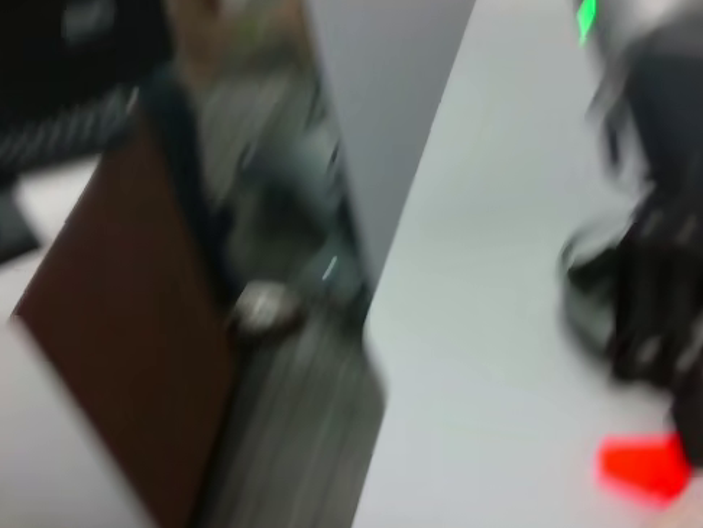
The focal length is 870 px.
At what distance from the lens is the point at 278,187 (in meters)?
1.571

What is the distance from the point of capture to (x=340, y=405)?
1.312m

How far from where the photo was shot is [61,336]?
884 millimetres

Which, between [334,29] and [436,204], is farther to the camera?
[334,29]

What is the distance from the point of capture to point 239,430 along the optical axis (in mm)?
1315

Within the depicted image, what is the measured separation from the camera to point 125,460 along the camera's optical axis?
40.20 inches

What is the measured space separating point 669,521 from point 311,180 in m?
1.185

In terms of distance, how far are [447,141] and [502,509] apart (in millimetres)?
254

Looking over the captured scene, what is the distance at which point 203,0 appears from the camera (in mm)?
1938

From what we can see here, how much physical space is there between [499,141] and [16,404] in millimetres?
632

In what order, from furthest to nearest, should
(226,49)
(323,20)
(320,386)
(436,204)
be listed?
(226,49) → (320,386) → (323,20) → (436,204)

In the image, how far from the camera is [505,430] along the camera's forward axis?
0.389 meters

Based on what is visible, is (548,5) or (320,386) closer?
(548,5)

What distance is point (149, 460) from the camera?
3.554ft

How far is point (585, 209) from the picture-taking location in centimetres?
47.9

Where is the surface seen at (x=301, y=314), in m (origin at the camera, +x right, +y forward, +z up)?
(-0.083, 1.455, -0.085)

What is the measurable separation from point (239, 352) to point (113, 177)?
488 mm

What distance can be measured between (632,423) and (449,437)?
0.260 ft

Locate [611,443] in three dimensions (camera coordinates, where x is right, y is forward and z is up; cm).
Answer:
(11.1, 37.4, -7.7)

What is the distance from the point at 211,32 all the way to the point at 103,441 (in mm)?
1247

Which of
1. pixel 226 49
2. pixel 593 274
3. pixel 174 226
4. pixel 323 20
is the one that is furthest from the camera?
pixel 226 49

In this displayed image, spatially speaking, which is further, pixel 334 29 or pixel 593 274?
pixel 334 29

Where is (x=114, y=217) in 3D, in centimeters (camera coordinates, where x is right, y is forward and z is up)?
(-26.3, 97.9, 5.1)
